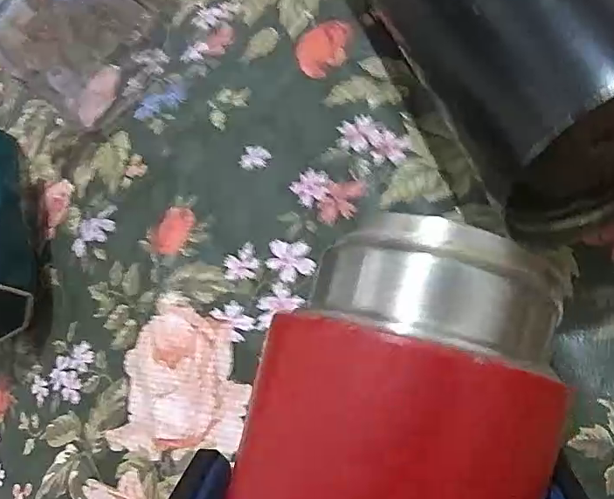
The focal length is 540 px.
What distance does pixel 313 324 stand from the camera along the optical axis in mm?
87

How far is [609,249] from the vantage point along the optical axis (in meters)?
0.124

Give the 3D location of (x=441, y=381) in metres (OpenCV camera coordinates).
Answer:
(0.020, 0.019, 0.076)

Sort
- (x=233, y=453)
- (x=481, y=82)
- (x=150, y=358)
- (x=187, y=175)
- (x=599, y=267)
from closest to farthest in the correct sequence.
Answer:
(x=481, y=82)
(x=599, y=267)
(x=233, y=453)
(x=150, y=358)
(x=187, y=175)

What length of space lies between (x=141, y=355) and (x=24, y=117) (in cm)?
21.6

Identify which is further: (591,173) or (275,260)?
(275,260)

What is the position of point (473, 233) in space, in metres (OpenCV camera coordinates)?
(0.027, -0.003, 0.086)

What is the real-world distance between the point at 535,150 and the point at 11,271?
0.195m

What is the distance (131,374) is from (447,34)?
0.476 ft

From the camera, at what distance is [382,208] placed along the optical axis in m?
0.156

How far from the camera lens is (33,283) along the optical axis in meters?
0.208

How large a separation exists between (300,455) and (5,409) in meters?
0.194

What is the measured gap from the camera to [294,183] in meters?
0.175

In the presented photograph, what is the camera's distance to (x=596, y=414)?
0.362ft

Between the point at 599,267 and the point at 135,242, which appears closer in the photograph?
the point at 599,267

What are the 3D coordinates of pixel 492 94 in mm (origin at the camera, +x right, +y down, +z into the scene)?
(36, -32, 100)

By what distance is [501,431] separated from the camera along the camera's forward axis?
0.076 meters

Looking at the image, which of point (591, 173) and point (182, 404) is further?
point (182, 404)

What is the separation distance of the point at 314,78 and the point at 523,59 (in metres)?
0.105

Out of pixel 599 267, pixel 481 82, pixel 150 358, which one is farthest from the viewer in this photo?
pixel 150 358

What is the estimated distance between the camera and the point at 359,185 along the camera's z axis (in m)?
0.163

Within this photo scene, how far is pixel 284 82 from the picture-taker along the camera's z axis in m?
0.195
